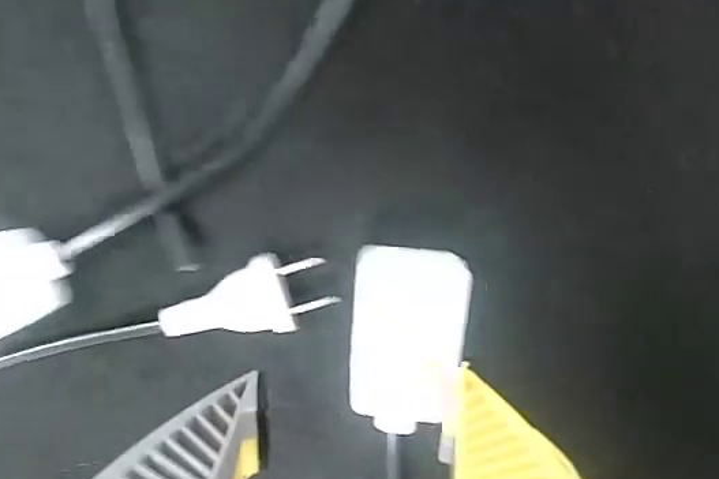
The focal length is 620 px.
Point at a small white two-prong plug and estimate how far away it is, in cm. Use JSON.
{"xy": [246, 303], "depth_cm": 18.6}
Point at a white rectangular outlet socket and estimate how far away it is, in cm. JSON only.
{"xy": [409, 332], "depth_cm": 17.4}
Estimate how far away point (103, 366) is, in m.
0.21
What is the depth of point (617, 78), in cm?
17.5
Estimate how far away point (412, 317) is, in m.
0.17
